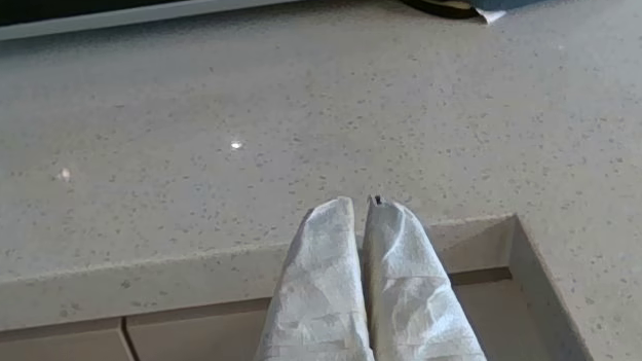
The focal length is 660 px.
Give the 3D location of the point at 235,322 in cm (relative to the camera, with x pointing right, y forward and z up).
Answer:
(-4.7, 35.8, -7.8)

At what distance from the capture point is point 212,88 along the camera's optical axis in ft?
1.502

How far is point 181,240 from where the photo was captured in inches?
13.55

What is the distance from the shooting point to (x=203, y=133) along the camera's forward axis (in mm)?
419

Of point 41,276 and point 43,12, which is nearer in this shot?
point 41,276

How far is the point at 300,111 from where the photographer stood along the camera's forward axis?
431 millimetres

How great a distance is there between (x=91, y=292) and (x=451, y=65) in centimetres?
27.8

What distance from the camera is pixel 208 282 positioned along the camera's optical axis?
338mm

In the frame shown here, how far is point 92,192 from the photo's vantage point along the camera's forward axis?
0.379 metres

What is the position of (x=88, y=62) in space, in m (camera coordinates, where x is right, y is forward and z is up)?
(-0.173, 0.497, 0.087)

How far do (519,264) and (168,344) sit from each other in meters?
0.194

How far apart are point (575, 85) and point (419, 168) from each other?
13.2 cm

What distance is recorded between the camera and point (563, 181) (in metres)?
0.366

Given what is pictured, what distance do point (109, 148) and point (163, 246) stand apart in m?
0.102

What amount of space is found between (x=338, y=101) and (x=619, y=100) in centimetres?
17.3

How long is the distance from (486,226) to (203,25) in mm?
294

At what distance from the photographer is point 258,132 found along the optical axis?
0.416 meters

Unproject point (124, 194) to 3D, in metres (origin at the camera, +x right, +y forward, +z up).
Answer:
(-0.113, 0.376, -0.008)

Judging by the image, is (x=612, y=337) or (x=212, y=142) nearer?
(x=612, y=337)

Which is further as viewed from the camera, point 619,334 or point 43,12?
point 43,12

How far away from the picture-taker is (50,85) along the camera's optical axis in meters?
0.477
